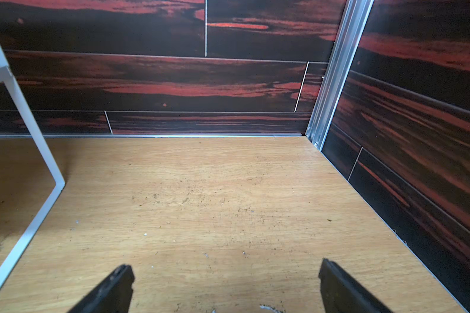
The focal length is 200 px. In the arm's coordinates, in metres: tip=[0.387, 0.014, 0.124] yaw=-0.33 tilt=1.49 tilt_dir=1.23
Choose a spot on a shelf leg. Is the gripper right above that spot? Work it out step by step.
Shelf leg: at (28, 234)
Where the gripper would land: below the picture
Gap right in the picture ~ -0.224 m
Gap up in the picture ~ 0.103 m
Picture right, in the arm's axes = (cos(yaw), sin(yaw)) = (cos(-0.33), sin(-0.33)) = (0.946, -0.324)
Picture up, in the arm's axes = (-sin(yaw), cos(yaw)) = (0.324, 0.946)
Move = gap right * picture right + gap up * picture up = -0.224 * (0.946, -0.324) + 0.103 * (0.324, 0.946) = (-0.179, 0.170) m
Goal = tip + move = (0.387, 0.014) + (-0.179, 0.170) = (0.208, 0.184) m
Distance to move = sqrt((-0.179)**2 + 0.170**2) = 0.247 m
Lined up (within 0.02 m)? 0.247 >= 0.02, so no
